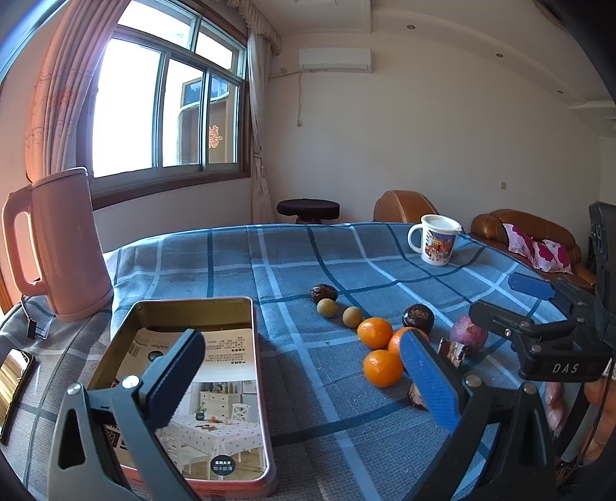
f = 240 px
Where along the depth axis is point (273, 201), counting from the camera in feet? 8.7 ft
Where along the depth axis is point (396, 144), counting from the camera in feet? 7.0 ft
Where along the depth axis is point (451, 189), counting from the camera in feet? 7.0 ft
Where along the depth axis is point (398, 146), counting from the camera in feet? 7.0 ft
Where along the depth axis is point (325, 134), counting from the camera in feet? 7.4 ft
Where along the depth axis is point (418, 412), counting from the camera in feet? 0.5 ft
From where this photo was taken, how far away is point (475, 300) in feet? 1.1 ft
